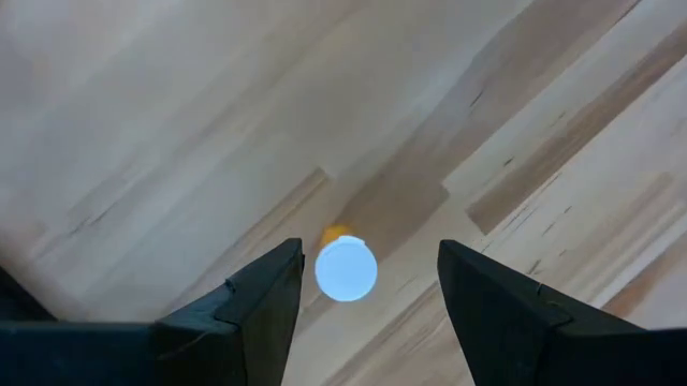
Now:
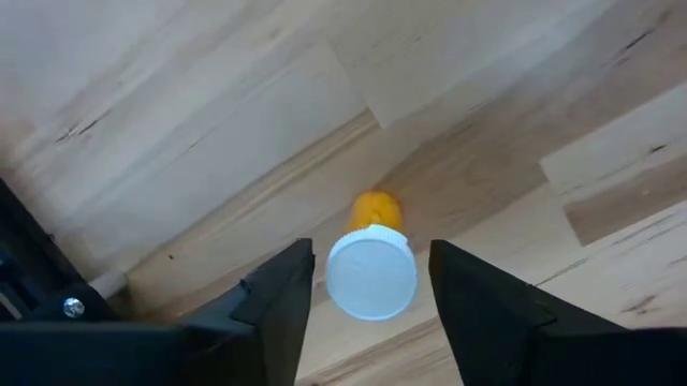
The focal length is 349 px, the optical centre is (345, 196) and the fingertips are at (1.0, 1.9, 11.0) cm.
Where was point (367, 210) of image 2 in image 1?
[334, 234]
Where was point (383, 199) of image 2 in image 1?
[343, 228]
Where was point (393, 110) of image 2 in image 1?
[337, 165]
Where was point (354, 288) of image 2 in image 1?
[336, 279]
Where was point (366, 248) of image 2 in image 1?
[340, 250]
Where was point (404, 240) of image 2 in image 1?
[364, 244]
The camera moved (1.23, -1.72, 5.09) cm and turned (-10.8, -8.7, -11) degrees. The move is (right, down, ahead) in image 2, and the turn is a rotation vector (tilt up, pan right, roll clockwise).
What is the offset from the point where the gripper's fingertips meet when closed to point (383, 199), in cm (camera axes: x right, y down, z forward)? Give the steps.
Match in image 1: (343, 228)
Lens distortion: small
Without the rotation = (343, 228) rotated by (10.8, 8.7, 11) degrees = (396, 166)
Disparity in y = 166 - 199 = -33 px
Pixels from centre = 166 - 196 = -30 px
Depth = (focal length × move down - pixels from centre × move ahead) / disparity = (349 × (-1.72) - (-30) × 5.09) / (-33) = (-600.28 - (-152.7)) / (-33) = -447.58 / (-33) = 13.6 cm
Right of the camera = (x - centre x) × depth / focal length = (383 - 345) × 13.6 / 349 = 1.5 cm
Down from the camera = (y - centre y) × depth / focal length = (199 - 196) × 13.6 / 349 = 0.1 cm
Offset = (right, down, depth) - fingertips = (1.5, 0.1, 13.6) - (1.0, 1.9, 11.0) = (0.5, -1.8, 2.6) cm
Is that point where the fingertips would close? no
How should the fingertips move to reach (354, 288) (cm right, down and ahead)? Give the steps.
Match in image 1: (336, 279)
Lens distortion: small
Without the rotation = (336, 279) rotated by (10.8, 8.7, 11) degrees = (379, 214)
Disparity in y = 214 - 288 = -74 px
Pixels from centre = 214 - 196 = 18 px
Depth = (focal length × move down - pixels from centre × move ahead) / disparity = (349 × (-1.72) - 18 × 5.09) / (-74) = (-600.28 - 91.62) / (-74) = -691.9 / (-74) = 9.3 cm
Right of the camera = (x - centre x) × depth / focal length = (354 - 345) × 9.3 / 349 = 0.2 cm
Down from the camera = (y - centre y) × depth / focal length = (288 - 196) × 9.3 / 349 = 2.5 cm
Offset = (right, down, depth) - fingertips = (0.2, 2.5, 9.3) - (1.0, 1.9, 11.0) = (-0.8, 0.6, -1.7) cm
Is that point where the fingertips would close? yes
